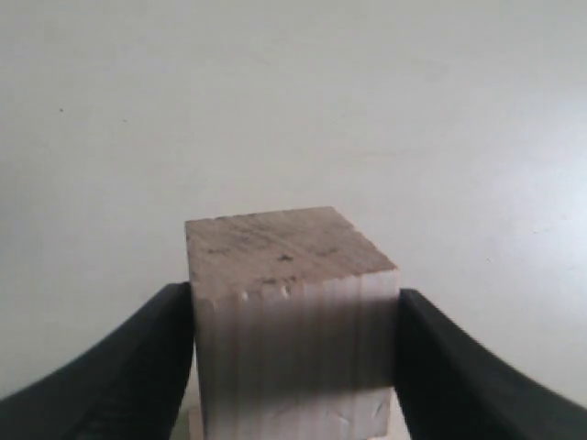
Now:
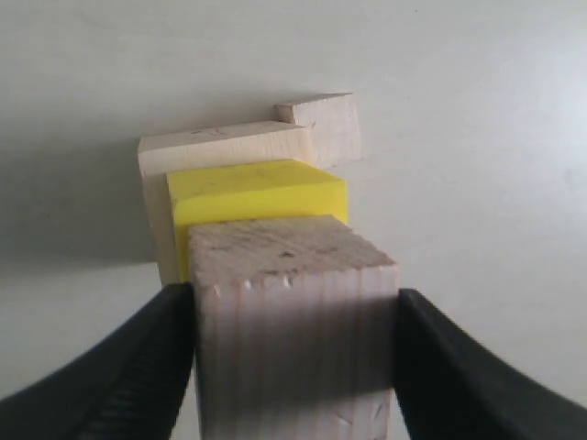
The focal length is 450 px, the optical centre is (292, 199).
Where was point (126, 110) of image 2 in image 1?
hidden
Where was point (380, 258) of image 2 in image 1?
moved
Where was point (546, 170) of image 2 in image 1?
out of view
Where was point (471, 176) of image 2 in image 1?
hidden
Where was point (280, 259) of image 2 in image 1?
moved
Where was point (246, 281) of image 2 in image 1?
moved
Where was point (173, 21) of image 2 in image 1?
hidden
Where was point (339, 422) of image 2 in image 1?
moved
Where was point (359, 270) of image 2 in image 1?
moved
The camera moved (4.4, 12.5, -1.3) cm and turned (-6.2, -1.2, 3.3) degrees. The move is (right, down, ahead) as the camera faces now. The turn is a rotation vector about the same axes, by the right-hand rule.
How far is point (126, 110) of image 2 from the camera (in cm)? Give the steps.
Match in image 1: hidden, so can't triangulate
Depth by eye ≈ 26.1 cm
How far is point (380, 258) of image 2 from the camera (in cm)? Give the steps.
Match in image 1: it moved, so can't triangulate
Depth by eye ≈ 11.0 cm
